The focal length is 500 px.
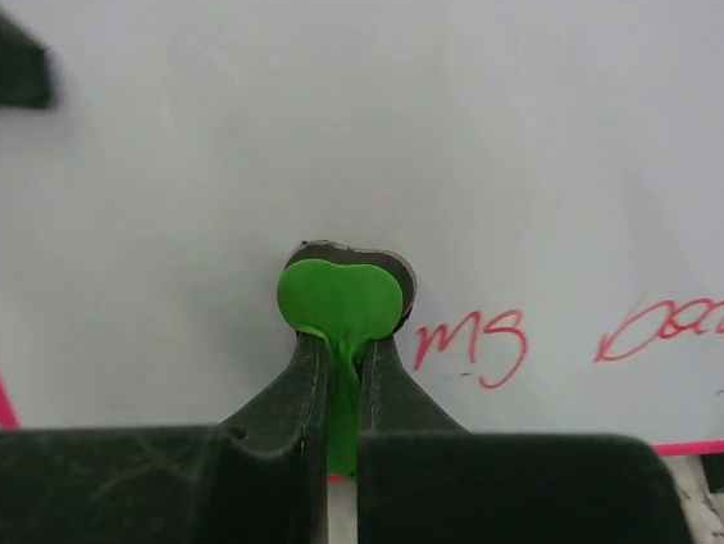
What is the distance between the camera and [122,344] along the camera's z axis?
157mm

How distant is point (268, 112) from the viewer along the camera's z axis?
5.19 inches

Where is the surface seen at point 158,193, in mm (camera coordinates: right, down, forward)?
(-56, -22, 139)

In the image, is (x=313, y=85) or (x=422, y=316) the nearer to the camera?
(x=313, y=85)

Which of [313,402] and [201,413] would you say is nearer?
[313,402]

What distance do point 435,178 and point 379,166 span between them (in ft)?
0.05

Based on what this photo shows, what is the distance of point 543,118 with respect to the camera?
0.452 ft

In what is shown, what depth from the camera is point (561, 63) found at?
5.19 inches

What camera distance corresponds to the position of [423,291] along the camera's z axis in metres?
0.16

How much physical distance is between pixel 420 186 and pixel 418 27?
4.1cm

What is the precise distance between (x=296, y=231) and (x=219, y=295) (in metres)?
0.03

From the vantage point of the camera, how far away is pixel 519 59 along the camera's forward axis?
0.13 meters

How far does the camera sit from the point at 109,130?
0.422ft

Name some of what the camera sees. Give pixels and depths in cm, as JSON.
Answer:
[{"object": "board", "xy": [346, 103], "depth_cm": 13.2}, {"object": "eraser", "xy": [341, 294], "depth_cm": 13.0}]

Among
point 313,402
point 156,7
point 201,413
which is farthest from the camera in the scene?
point 201,413

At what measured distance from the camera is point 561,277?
0.16 metres

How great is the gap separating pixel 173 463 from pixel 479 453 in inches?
0.78

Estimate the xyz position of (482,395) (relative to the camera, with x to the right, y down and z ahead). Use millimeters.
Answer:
(43, 44, 176)
